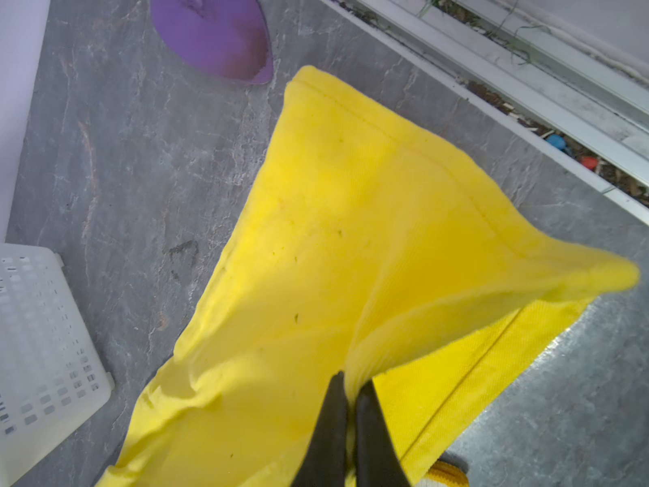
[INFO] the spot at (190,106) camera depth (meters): 0.25
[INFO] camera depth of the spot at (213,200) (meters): 0.25
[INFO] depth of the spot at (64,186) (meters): 0.35
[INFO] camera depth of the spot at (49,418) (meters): 0.29
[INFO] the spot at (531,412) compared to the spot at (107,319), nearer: spot at (531,412)
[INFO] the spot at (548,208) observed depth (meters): 0.14
